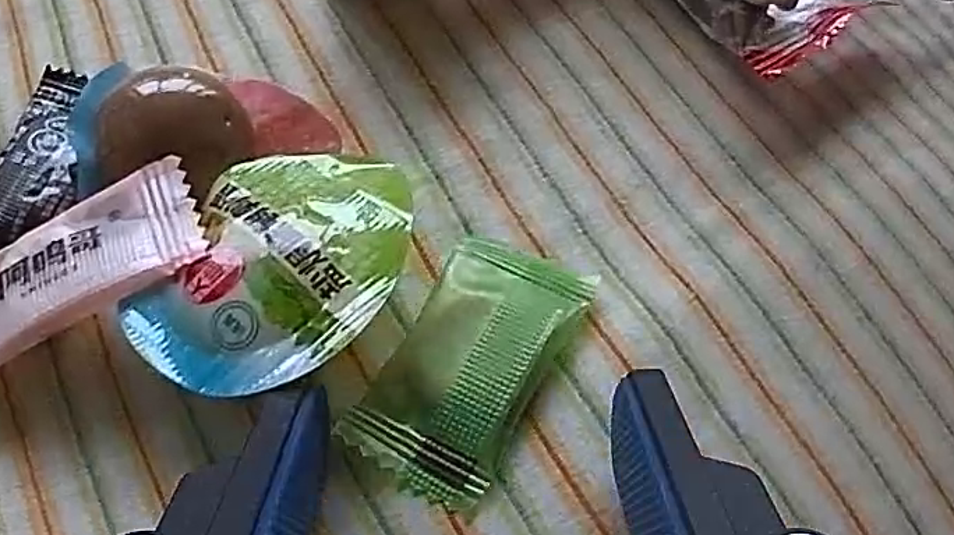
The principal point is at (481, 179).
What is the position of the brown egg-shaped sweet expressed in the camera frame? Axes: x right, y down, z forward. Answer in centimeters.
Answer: [-5.1, -1.1, 14.1]
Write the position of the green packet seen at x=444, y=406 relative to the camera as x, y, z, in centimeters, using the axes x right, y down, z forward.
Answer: [-0.4, 3.6, 12.8]
